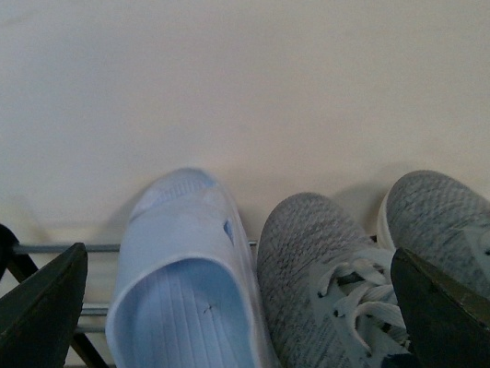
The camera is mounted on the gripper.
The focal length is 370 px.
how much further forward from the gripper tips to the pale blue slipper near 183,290 10.1 centimeters.
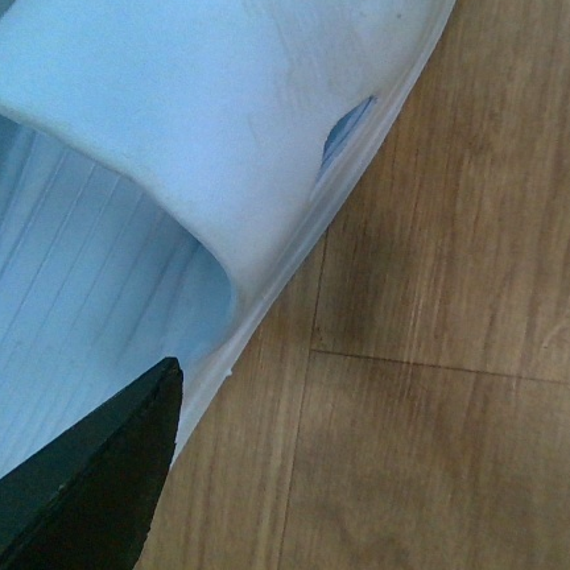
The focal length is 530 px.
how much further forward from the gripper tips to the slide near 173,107 2.9 centimeters.
